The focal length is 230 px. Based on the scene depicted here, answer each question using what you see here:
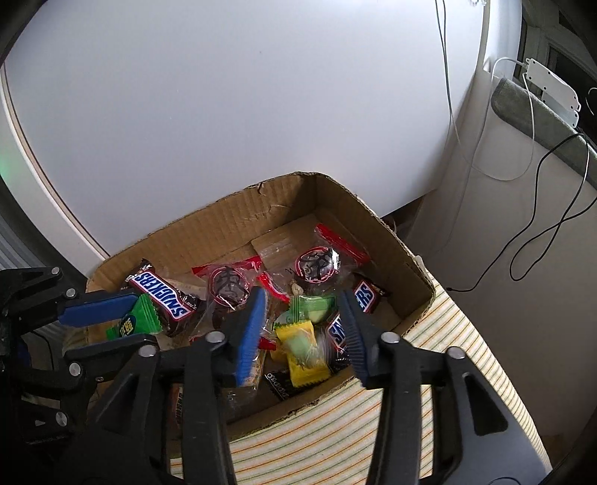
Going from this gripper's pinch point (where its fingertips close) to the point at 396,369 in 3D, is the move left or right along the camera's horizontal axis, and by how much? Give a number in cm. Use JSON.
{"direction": "right", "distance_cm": 2.9}

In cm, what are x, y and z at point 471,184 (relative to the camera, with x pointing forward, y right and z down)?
(38.7, 37.0, -10.9)

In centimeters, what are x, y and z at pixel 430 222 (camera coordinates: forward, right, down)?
(54.1, 34.6, -3.6)

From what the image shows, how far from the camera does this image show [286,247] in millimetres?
232

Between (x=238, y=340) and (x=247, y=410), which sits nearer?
(x=238, y=340)

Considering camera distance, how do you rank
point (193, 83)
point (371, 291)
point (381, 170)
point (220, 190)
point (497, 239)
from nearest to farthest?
point (193, 83) < point (371, 291) < point (220, 190) < point (381, 170) < point (497, 239)

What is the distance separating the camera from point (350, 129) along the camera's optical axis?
0.243 m

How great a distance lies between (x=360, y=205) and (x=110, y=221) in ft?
0.765

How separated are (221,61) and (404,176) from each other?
350 mm

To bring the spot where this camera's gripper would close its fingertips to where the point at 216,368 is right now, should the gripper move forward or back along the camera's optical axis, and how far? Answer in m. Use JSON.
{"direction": "back", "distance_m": 0.065}

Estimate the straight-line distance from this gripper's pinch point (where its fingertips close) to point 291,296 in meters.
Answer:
0.043

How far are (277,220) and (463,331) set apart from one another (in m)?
0.224

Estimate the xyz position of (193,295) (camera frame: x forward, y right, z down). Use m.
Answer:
(0.158, -0.081, 0.046)

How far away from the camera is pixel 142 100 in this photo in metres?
0.118

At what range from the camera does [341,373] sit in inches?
5.29

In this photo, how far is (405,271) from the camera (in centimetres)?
15.9

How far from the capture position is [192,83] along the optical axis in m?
0.131

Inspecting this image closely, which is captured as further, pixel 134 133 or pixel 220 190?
pixel 220 190

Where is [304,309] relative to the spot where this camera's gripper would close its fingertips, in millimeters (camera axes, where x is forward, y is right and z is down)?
(37, 2, 18)

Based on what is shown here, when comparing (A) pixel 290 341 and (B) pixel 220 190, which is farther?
(B) pixel 220 190

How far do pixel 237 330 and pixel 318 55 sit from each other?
21.6 centimetres

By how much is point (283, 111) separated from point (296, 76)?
0.120ft

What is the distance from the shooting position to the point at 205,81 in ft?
0.443

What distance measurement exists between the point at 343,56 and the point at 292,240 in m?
0.195

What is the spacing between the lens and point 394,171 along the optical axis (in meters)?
0.347

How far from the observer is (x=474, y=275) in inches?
17.43

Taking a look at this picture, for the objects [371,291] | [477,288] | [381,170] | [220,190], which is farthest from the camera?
[477,288]
